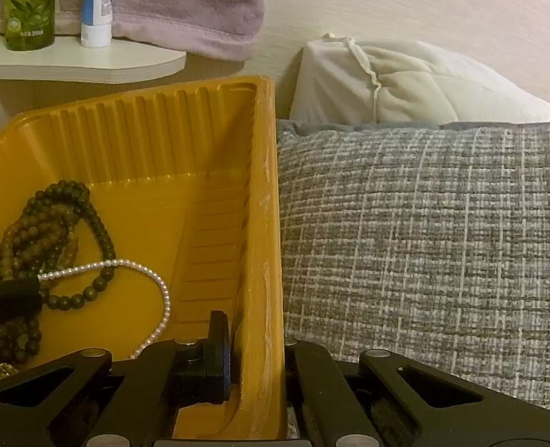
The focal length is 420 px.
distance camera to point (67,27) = 319 mm.
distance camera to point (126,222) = 269 mm.
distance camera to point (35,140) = 290 mm.
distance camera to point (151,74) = 309 mm.
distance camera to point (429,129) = 273 mm.
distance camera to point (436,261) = 209 mm.
